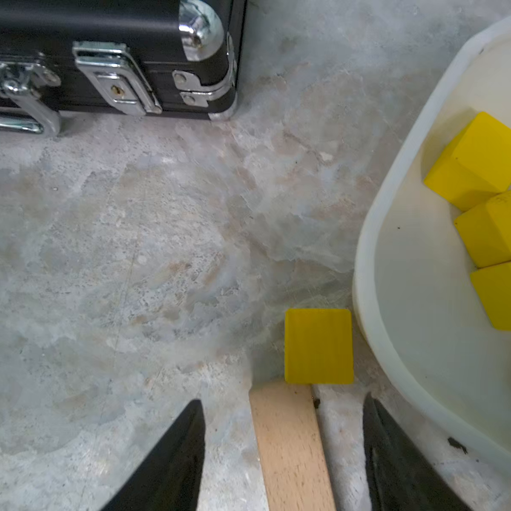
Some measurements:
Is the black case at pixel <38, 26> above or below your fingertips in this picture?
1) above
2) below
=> 1
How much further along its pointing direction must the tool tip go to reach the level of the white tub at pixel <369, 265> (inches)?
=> 0.8 inches
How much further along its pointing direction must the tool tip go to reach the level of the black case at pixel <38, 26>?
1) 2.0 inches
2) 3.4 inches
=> 2
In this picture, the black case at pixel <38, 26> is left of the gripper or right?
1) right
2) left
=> 2
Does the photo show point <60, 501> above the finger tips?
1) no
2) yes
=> 1
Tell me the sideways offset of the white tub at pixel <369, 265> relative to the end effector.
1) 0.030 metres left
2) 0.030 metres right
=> 2
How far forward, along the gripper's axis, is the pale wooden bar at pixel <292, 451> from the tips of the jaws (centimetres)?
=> 1.6 centimetres
